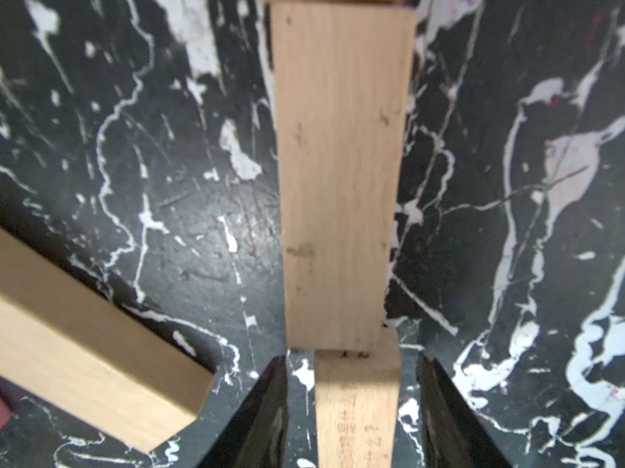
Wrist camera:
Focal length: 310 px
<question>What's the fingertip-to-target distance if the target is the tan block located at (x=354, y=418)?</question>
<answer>About 0.011 m straight-line.</answer>
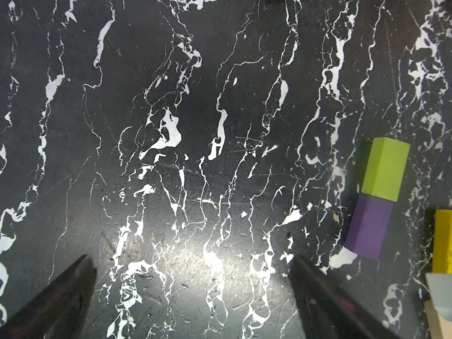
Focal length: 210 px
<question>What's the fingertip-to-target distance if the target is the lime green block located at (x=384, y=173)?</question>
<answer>About 0.236 m straight-line.</answer>
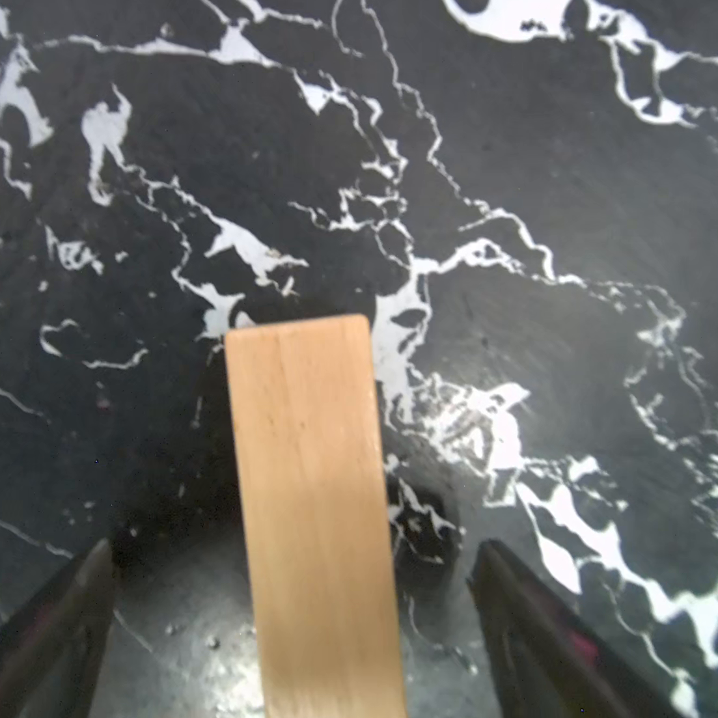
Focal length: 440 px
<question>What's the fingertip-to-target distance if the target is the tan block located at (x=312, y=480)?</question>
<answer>About 0.024 m straight-line.</answer>
